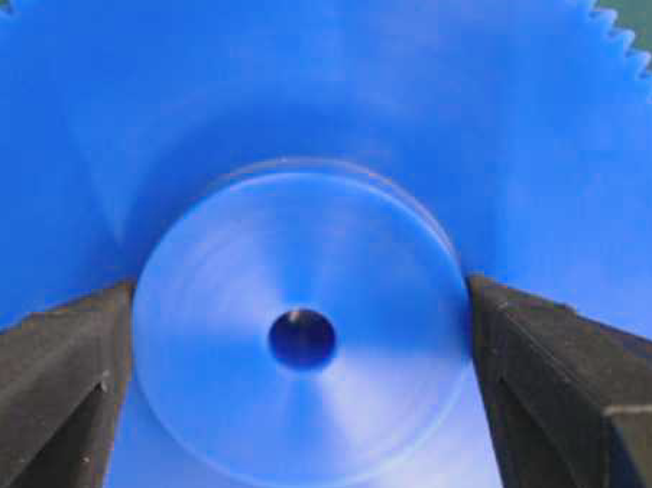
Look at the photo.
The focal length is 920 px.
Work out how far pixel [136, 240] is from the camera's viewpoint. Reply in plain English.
Pixel [136, 240] sits 7.1 inches from the camera.
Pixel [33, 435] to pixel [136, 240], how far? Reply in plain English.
distance from pixel [33, 435] to pixel [136, 240] is roughly 2.6 inches
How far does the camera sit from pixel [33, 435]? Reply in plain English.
Pixel [33, 435] lies at roughly 4.7 inches from the camera.
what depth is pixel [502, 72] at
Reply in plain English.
Seen from the camera, pixel [502, 72] lies at a depth of 6.9 inches.
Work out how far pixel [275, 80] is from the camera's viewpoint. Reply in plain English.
Seen from the camera, pixel [275, 80] lies at a depth of 6.9 inches.
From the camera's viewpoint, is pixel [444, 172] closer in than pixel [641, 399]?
Nope.
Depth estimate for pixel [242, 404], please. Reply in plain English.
Pixel [242, 404] sits 6.7 inches from the camera.
